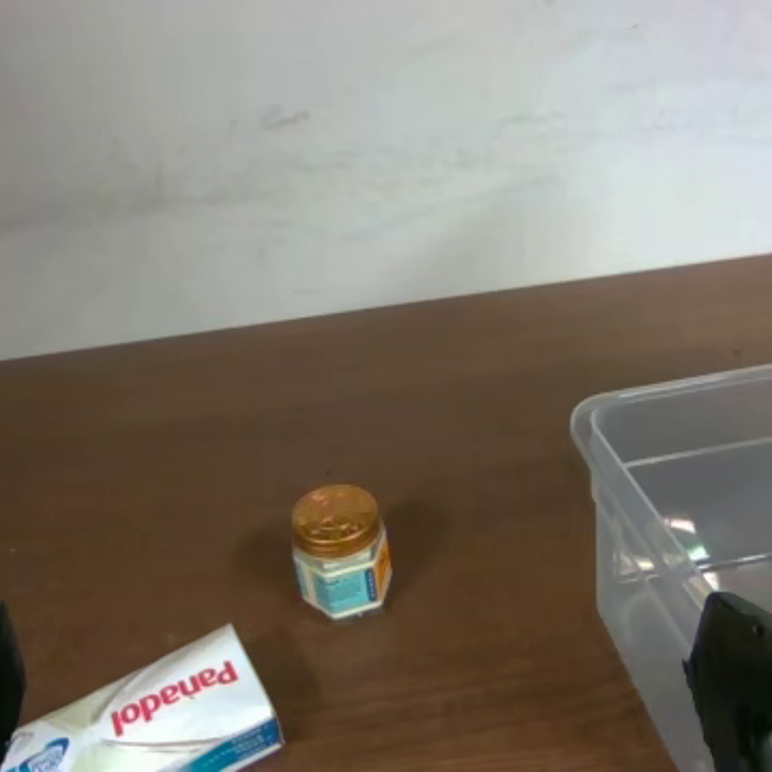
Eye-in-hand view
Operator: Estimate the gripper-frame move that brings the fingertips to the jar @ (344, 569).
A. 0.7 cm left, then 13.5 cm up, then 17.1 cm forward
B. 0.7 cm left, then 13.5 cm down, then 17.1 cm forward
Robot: B
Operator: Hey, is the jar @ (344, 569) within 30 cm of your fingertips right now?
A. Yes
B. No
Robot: A
